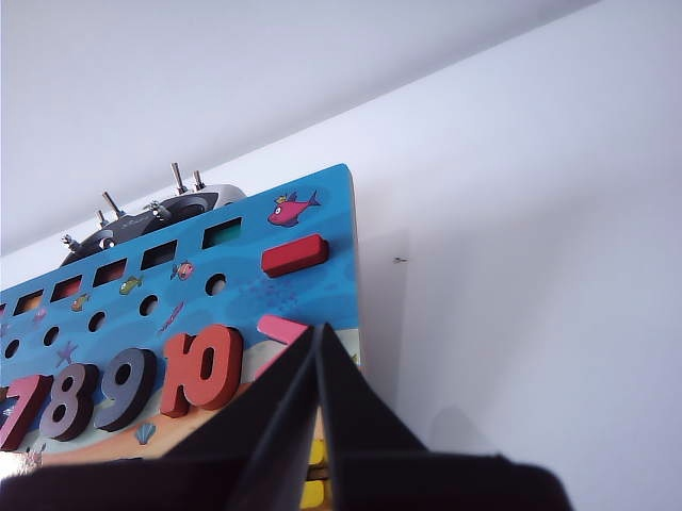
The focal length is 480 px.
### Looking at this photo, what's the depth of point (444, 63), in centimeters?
50.7 centimeters

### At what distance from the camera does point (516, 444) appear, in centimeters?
16.7 centimeters

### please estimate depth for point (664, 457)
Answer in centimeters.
14.3 centimeters

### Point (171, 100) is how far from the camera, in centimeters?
56.2 centimeters

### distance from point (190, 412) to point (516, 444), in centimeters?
13.6 centimeters

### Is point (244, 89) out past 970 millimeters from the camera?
no

